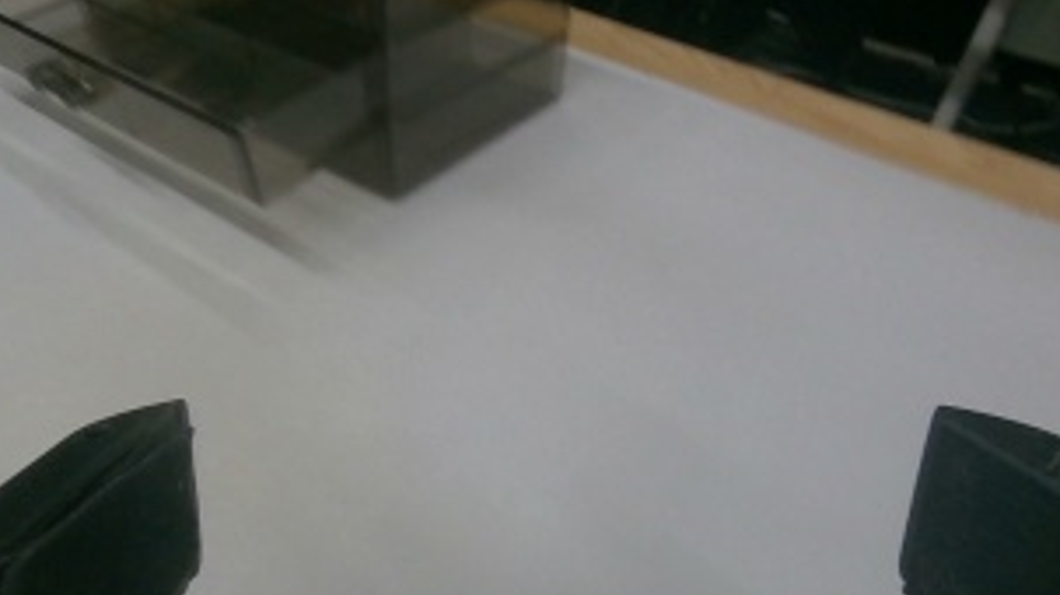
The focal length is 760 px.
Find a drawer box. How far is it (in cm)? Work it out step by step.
Position in the image: (295, 57)
Opposite edges: (33, 87), (561, 87)
Apparent size = 561 − 33 = 528 px
True size ≈ 24.6 cm
Depth = focal length × true size ÷ apparent size = 760 × 24.6 ÷ 528 = 35.4 cm
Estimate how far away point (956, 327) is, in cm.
28.4
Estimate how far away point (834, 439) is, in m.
0.247
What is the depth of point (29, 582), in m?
0.060
